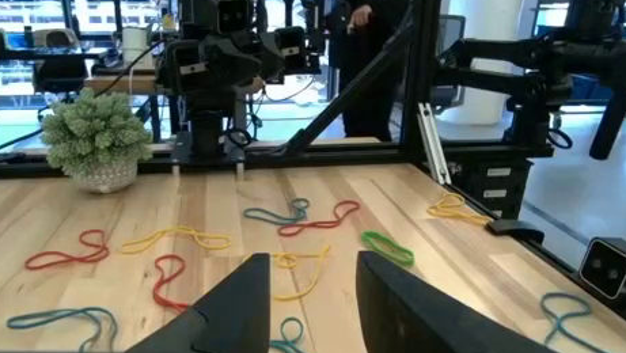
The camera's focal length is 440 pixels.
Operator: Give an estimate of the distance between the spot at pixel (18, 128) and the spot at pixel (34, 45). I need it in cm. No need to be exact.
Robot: 94cm
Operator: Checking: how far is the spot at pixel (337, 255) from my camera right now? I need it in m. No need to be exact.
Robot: 0.49m
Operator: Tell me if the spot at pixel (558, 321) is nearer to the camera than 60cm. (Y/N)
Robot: Y
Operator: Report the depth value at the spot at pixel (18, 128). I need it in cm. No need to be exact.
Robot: 411cm
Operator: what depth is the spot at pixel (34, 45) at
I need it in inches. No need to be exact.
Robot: 144in
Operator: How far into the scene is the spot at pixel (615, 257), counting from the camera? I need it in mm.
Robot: 413mm
